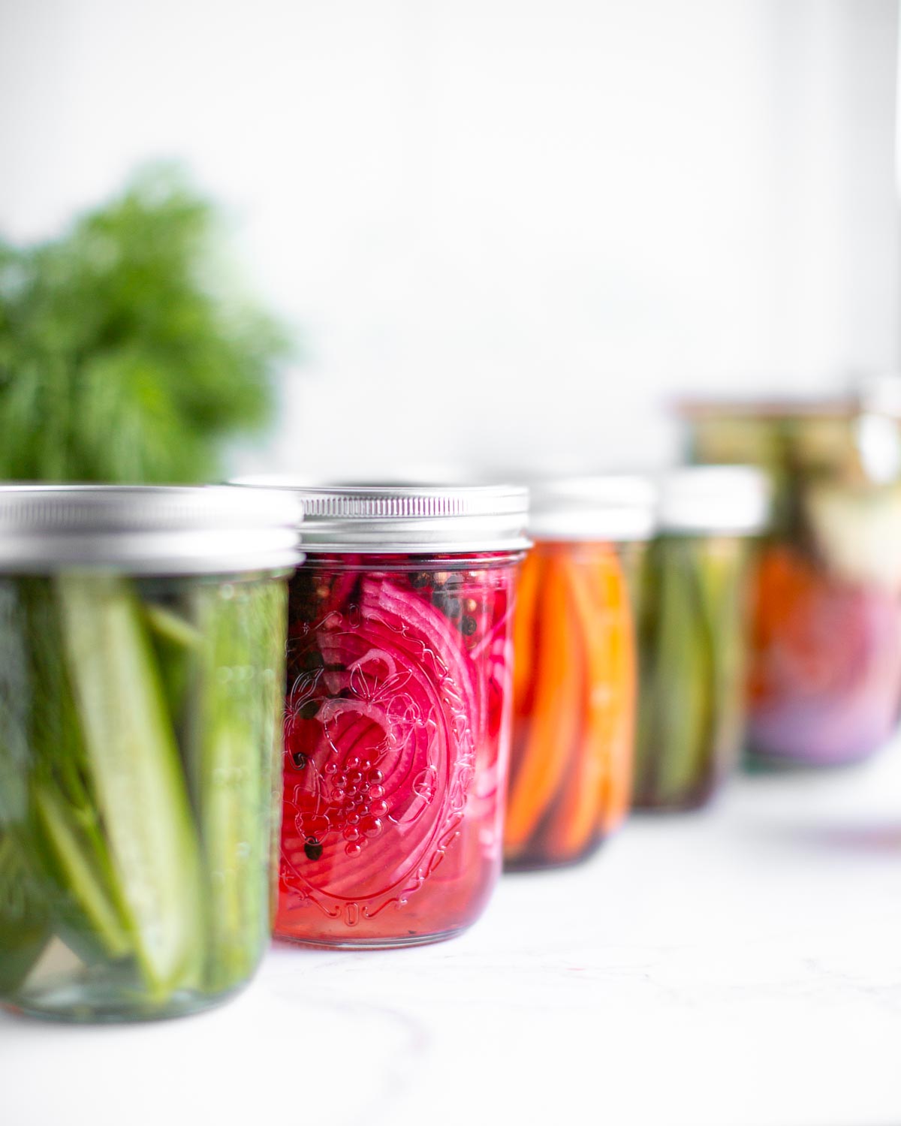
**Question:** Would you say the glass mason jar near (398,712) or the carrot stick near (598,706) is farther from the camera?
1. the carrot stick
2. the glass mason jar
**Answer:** 1

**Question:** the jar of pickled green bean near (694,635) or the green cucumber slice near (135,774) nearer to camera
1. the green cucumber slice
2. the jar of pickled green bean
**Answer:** 1

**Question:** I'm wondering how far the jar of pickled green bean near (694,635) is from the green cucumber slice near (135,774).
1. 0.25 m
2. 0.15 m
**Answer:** 1

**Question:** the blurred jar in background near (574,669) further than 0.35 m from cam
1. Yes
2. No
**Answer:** 1

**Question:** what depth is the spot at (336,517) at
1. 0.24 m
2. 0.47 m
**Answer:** 2

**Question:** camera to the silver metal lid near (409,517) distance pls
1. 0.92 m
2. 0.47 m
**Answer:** 2

